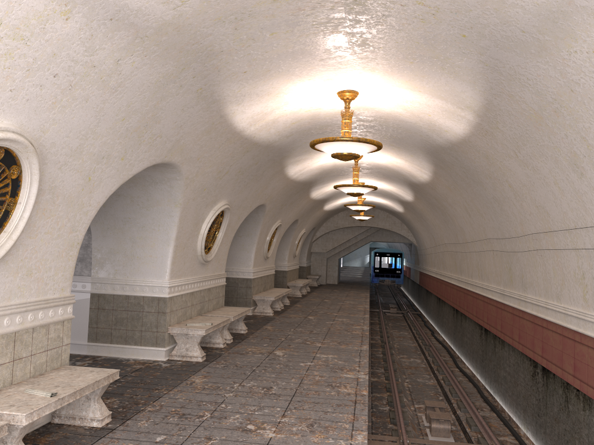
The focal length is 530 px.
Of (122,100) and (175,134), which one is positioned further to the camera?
(175,134)

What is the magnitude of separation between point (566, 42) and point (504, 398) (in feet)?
25.8

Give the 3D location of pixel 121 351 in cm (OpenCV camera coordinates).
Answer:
(-275, 202, 829)

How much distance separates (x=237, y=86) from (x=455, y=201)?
7.07 metres

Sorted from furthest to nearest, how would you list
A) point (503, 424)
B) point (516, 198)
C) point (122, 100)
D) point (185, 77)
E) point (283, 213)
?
point (283, 213), point (503, 424), point (516, 198), point (185, 77), point (122, 100)

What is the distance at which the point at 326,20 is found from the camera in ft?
16.6

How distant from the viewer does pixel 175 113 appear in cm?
589

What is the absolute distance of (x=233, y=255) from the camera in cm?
1428

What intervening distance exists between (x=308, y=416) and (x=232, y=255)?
882cm

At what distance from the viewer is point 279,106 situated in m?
7.49

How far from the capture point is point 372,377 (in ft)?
39.3

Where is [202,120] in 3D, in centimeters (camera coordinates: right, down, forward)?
(-117, -127, 653)

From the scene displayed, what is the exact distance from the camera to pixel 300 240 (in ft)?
72.9

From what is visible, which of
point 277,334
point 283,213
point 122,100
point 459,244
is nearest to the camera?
point 122,100

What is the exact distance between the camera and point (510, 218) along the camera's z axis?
8482 mm

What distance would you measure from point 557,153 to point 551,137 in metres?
0.24

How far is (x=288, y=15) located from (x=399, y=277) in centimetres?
3256

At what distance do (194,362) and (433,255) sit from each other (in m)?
14.2

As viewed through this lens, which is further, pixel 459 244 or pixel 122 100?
pixel 459 244

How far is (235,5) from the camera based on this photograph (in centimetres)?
452

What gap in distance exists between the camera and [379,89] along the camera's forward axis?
7.09m

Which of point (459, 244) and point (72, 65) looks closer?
point (72, 65)

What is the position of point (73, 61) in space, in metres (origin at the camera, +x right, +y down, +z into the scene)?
(-1.72, -1.23, 4.05)
